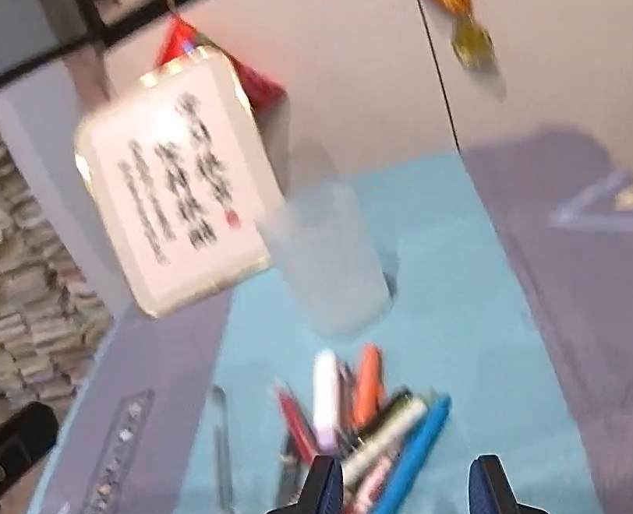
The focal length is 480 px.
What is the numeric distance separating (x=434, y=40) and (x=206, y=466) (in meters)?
0.623

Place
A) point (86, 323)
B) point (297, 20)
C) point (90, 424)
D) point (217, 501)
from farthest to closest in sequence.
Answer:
point (86, 323)
point (297, 20)
point (90, 424)
point (217, 501)

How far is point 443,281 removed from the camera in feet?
1.209

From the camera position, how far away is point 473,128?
70.5 centimetres

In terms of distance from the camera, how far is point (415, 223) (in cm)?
46.0

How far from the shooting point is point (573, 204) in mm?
390

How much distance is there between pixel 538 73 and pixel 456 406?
22.69 inches

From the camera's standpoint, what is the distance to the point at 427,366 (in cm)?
30.0

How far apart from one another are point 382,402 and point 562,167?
333 millimetres

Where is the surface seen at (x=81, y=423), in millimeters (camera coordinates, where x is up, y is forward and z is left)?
(-145, 403, 232)

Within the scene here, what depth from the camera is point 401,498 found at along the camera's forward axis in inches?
8.67

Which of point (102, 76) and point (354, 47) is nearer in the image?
point (354, 47)

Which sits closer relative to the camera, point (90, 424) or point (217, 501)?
point (217, 501)

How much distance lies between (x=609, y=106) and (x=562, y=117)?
0.081 metres

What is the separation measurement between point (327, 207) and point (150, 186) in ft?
0.760

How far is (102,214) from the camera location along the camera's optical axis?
0.495m

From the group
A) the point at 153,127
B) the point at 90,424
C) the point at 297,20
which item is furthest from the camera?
the point at 297,20

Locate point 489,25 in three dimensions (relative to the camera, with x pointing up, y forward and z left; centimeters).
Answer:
(34.9, 61.2, -23.0)

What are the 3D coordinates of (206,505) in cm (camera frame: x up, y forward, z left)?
(-15.3, 27.2, 7.6)

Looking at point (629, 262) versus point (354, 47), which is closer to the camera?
point (629, 262)

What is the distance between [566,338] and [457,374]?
75 millimetres

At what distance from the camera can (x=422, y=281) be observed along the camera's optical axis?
14.93 inches

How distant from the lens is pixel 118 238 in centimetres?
49.5
